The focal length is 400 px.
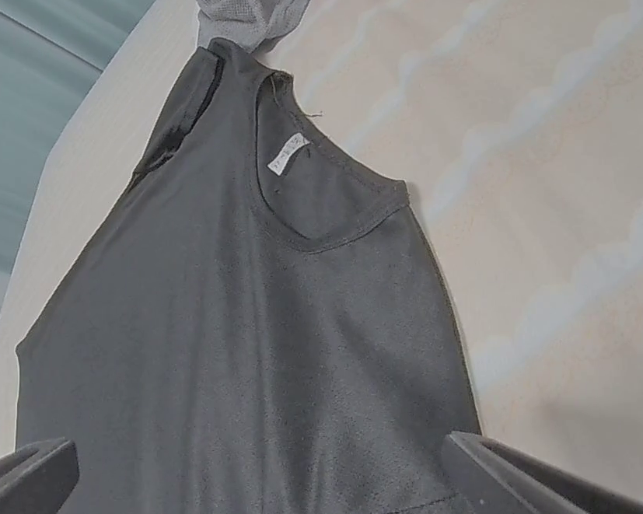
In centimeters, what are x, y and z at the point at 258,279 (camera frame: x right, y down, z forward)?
(-3.7, 1.4, 24.0)

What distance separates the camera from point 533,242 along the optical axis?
0.155 m

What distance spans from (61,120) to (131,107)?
1.283 metres

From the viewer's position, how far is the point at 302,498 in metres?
0.167

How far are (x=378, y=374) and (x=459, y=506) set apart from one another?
0.063 metres

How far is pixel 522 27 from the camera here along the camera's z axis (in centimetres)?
19.0

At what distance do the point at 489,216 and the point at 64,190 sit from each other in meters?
0.931

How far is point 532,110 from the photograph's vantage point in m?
0.173

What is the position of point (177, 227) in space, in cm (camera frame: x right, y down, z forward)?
(-12.7, -2.6, 34.1)

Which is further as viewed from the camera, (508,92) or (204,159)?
(204,159)

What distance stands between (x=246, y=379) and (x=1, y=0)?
70.53 inches

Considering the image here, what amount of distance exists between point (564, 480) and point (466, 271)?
0.360 feet

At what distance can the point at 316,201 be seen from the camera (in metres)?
0.240

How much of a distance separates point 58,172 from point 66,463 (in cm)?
114.6

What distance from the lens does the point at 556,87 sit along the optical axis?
168mm

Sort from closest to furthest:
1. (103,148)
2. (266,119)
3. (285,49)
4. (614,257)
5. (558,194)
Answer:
(614,257)
(558,194)
(266,119)
(285,49)
(103,148)

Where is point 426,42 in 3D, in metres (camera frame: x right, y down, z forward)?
(0.068, -0.130, 0.231)

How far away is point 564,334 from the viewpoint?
13.6cm

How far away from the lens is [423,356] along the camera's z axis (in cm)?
16.5

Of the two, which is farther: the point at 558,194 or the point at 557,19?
the point at 557,19

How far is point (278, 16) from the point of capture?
341mm

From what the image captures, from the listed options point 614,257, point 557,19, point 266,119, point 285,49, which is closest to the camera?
point 614,257

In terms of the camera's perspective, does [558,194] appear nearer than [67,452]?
No
